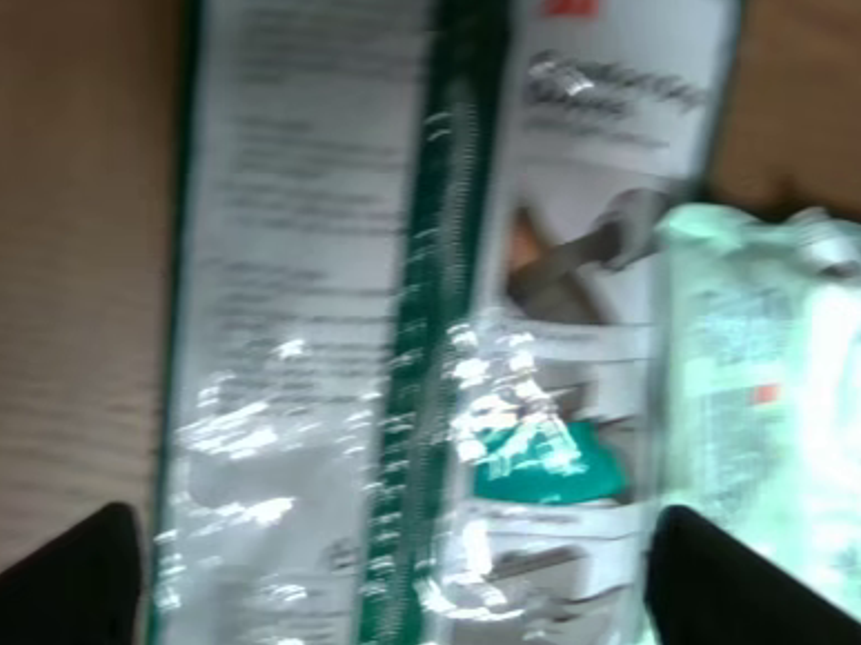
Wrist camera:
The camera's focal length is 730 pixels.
Q1. What lateral offset do the fingertips have to make up to be aligned with the packet located at (808, 296)?
A1. Estimate: 10.6 cm right.

Q2. What's the forward offset of the packet located at (808, 296) from the fingertips along the tool axis?
A2. Roughly 9.1 cm ahead of the tips.

